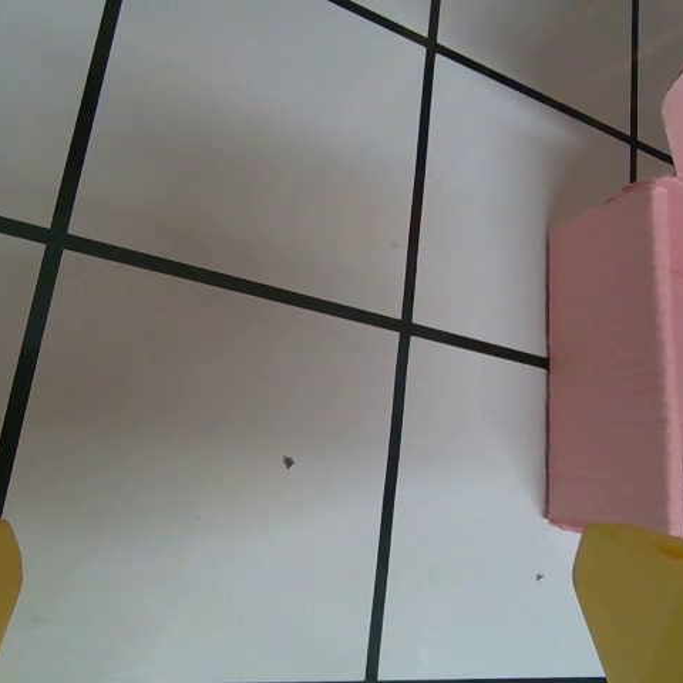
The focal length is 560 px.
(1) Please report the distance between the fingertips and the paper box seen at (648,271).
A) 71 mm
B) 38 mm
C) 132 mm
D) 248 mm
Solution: C) 132 mm
